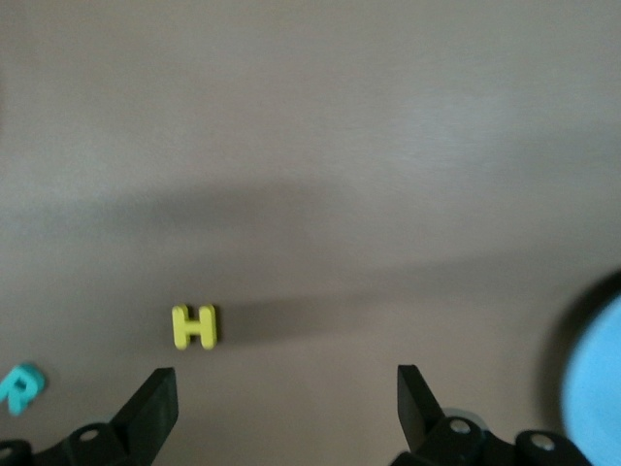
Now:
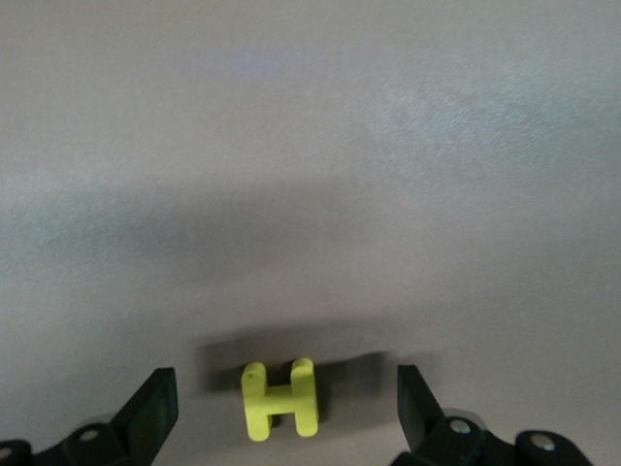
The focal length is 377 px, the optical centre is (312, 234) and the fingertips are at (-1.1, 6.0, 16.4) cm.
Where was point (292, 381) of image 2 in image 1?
[200, 315]
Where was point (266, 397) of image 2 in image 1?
[185, 323]
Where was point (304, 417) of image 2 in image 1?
[206, 338]
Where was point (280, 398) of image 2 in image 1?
[193, 324]
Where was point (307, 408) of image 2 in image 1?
[208, 332]
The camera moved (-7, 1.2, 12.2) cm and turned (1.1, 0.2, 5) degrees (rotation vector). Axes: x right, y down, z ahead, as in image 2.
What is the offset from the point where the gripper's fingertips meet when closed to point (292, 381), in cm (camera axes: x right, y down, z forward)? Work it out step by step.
Match in image 1: (200, 315)
Lens distortion: small
Corrected for the turn = (200, 315) rotated by (-1.1, -0.2, -5) degrees = (206, 332)
Disparity in x = 206 - 292 = -86 px
Pixels from centre = 206 - 312 = -106 px
Depth = (focal length × move right - pixels from centre × move ahead) / disparity = (377 × (-7) - (-106) × 12.2) / (-86) = (-2639 - (-1293.2)) / (-86) = -1345.8 / (-86) = 15.6 cm
Right of the camera = (x - centre x) × depth / focal length = (292 - 312) × 15.6 / 377 = -0.8 cm
Down from the camera = (y - centre y) × depth / focal length = (381 - 234) × 15.6 / 377 = 6.1 cm
Offset = (right, down, depth) - fingertips = (-0.8, 6.1, 15.6) - (-1.1, 6.0, 16.4) = (0.3, 0.1, -0.8) cm
Would closing now pinch that exact spot? yes
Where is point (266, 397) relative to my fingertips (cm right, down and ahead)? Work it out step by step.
Match in image 1: (185, 323)
Lens distortion: small
Corrected for the turn = (185, 323) rotated by (-1.1, -0.2, -5) degrees = (192, 342)
Disparity in x = 192 - 266 = -74 px
Pixels from centre = 192 - 312 = -120 px
Depth = (focal length × move right - pixels from centre × move ahead) / disparity = (377 × (-7) - (-120) × 12.2) / (-74) = (-2639 - (-1464)) / (-74) = -1175 / (-74) = 15.9 cm
Right of the camera = (x - centre x) × depth / focal length = (266 - 312) × 15.9 / 377 = -1.9 cm
Down from the camera = (y - centre y) × depth / focal length = (397 - 234) × 15.9 / 377 = 6.9 cm
Offset = (right, down, depth) - fingertips = (-1.9, 6.9, 15.9) - (-1.1, 6.0, 16.4) = (-0.8, 0.9, -0.5) cm
Would closing now pinch that exact spot? yes
